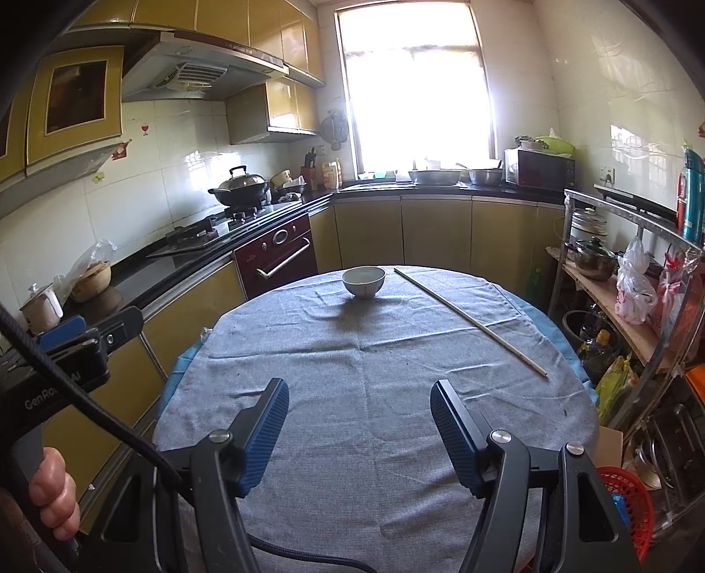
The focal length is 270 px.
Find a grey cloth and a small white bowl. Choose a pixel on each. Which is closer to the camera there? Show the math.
Grey cloth: pixel (361, 480), depth ≈ 29.7 cm
Small white bowl: pixel (363, 281), depth ≈ 71.8 cm
Comparison: 29.7 < 71.8
Closer: grey cloth
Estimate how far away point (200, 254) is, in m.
0.714
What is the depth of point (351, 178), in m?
2.045
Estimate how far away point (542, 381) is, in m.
0.385
